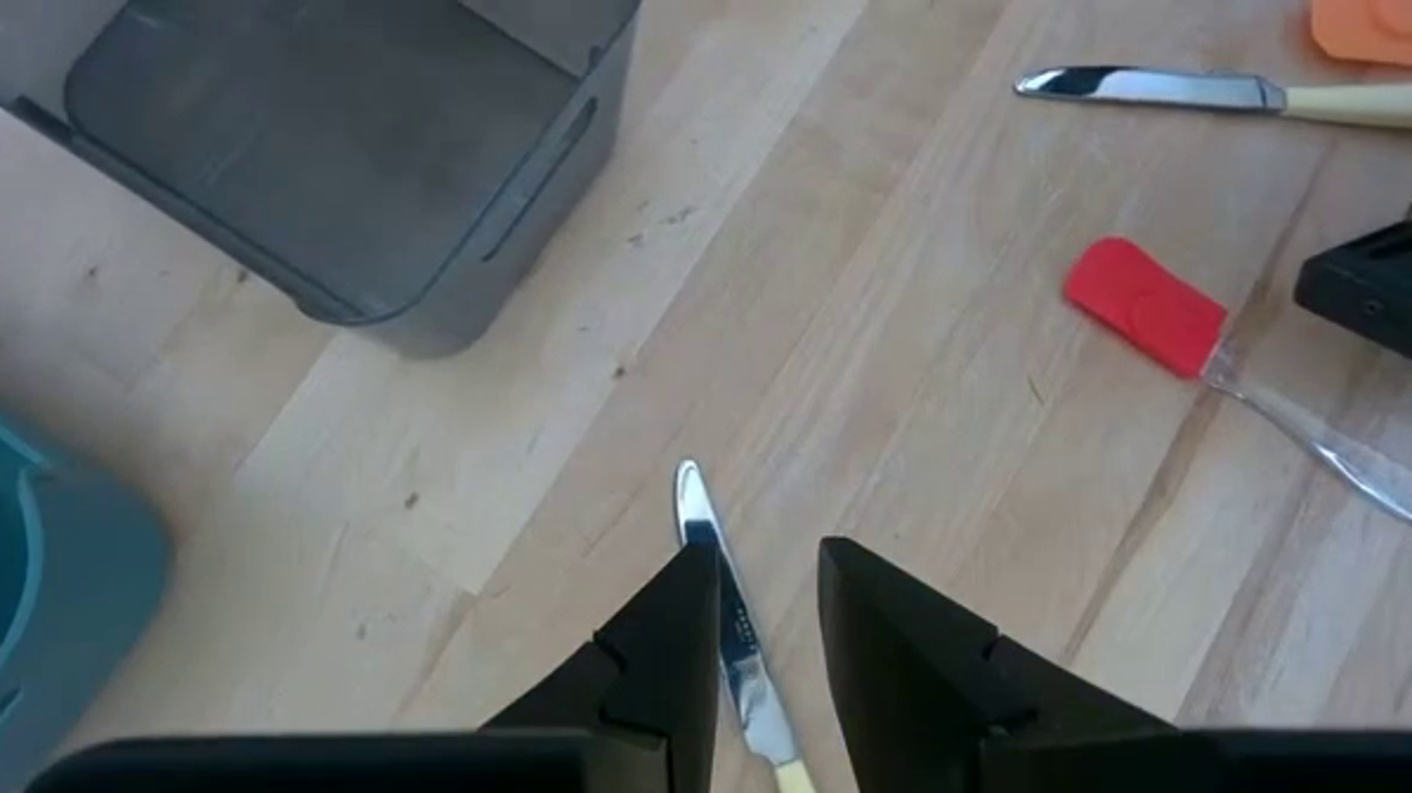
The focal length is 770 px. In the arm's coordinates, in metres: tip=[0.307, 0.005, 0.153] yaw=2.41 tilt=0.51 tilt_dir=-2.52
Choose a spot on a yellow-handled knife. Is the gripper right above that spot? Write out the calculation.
Yellow-handled knife: pixel (737, 673)
Where the gripper would land: (667, 555)
Offset right in the image ≈ 0.024 m
Offset up in the image ≈ -0.040 m
Image right, in the arm's axes = (cos(yaw), sin(yaw)) = (cos(2.41), sin(2.41)) = (-0.744, 0.668)
Image up, in the arm's axes = (-sin(yaw), cos(yaw)) = (-0.668, -0.744)
Move = offset right × image right + offset up × image up = 0.024 × (-0.744, 0.668) + (-0.040) × (-0.668, -0.744) = (0.009, 0.046) m
Target = tip + move = (0.307, 0.005) + (0.009, 0.046) = (0.316, 0.051) m
Length of the move = √(0.009² + 0.046²) = 0.047 m
Lined up (within 0.02 m)? 0.047 ≥ 0.02, so no
